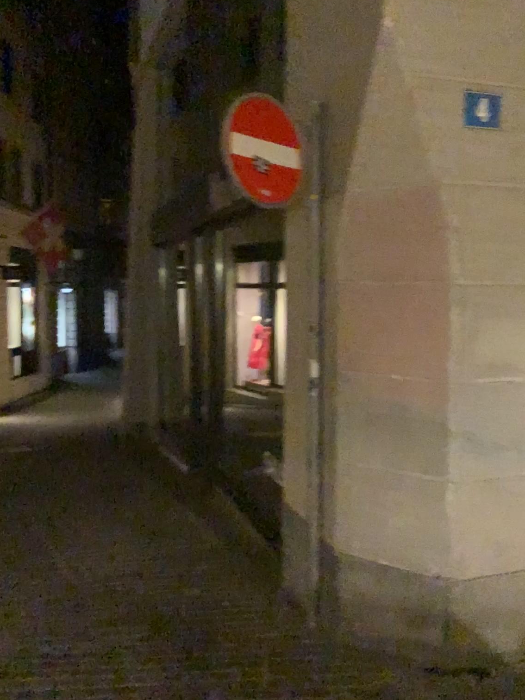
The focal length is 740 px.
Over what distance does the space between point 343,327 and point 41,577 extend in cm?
261

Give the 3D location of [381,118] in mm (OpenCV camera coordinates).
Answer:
(522, -1011, 3195)

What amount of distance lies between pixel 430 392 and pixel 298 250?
954 millimetres

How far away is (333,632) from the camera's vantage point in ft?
12.0

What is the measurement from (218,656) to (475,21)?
10.1 ft

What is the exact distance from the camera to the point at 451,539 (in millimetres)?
3404

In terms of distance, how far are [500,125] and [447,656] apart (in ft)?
7.91

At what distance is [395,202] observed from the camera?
3332mm

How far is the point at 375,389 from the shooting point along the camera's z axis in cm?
347

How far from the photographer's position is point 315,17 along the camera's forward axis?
3.44m

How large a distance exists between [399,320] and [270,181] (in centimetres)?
90

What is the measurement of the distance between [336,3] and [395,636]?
298 cm

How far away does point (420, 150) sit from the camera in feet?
10.6

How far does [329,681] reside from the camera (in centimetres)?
323

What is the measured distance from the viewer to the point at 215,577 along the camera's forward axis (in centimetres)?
464

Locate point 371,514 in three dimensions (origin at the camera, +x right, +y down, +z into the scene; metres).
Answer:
(0.52, 0.78, 3.54)

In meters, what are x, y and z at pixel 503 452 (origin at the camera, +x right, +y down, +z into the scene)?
(1.11, 0.47, 3.42)

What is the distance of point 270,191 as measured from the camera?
3554 millimetres
